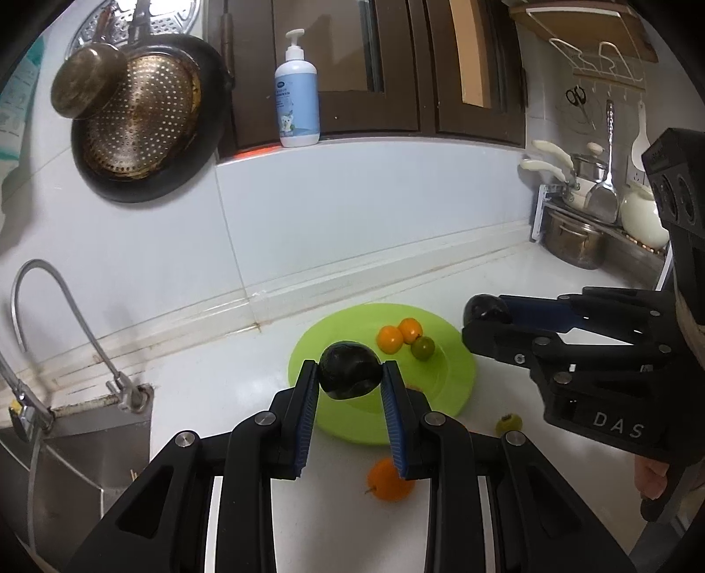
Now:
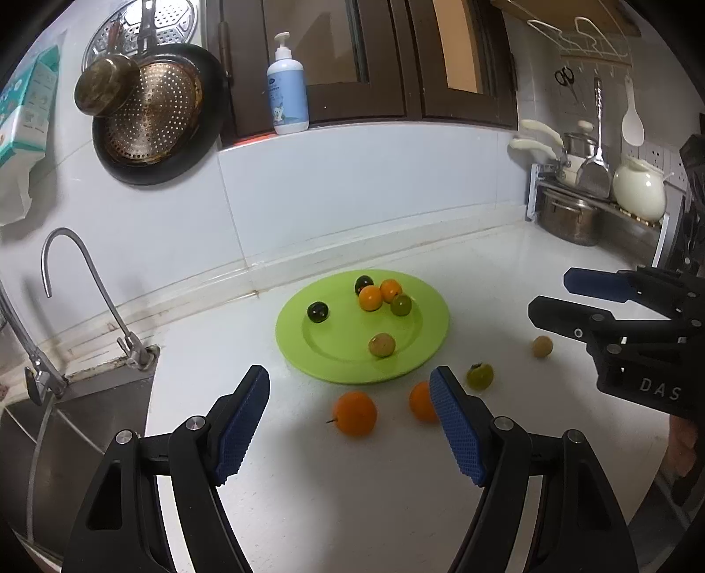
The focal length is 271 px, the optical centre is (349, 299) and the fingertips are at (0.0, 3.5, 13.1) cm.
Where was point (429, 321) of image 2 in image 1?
[454, 368]
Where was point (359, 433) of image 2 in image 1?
[396, 499]
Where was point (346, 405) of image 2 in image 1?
[383, 472]
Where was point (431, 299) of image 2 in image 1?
[454, 342]
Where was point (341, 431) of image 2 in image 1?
[378, 498]
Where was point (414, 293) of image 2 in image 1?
[436, 334]
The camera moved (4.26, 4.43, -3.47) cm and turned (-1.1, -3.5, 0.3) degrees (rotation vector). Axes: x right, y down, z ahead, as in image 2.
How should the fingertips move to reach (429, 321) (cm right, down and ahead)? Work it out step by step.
In image 1: (454, 368)
Lens distortion: too large to triangulate
Estimated depth ~ 31.9 cm
Right of the camera ~ 9.8 cm
Down from the camera ~ 2.7 cm
From the fingertips = (right, down, depth) - fingertips = (9.8, 2.7, 31.9) - (0.0, 3.5, 13.1) = (9.8, -0.8, 18.8) cm
Is that point where the fingertips would close? no
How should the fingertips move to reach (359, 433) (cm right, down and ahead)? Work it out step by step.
In image 1: (396, 499)
Lens distortion: too large to triangulate
Estimated depth ~ 20.7 cm
Right of the camera ~ 0.8 cm
Down from the camera ~ 11.2 cm
From the fingertips = (right, down, depth) - fingertips = (0.8, 11.2, 20.7) - (0.0, 3.5, 13.1) = (0.8, 7.7, 7.6) cm
Is that point where the fingertips would close? no
